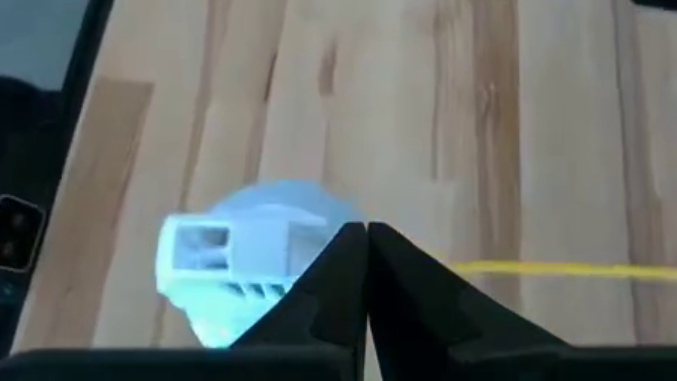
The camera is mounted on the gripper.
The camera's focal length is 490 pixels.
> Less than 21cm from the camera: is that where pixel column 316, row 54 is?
Nope.
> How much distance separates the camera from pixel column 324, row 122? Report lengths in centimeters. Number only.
35.0
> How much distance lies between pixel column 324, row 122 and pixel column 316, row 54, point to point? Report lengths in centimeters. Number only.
5.7
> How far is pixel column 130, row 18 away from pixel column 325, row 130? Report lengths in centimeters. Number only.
18.8
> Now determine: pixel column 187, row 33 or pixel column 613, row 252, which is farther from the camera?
pixel column 187, row 33
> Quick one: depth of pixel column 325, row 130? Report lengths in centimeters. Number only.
34.9
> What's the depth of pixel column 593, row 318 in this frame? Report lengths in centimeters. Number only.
30.9
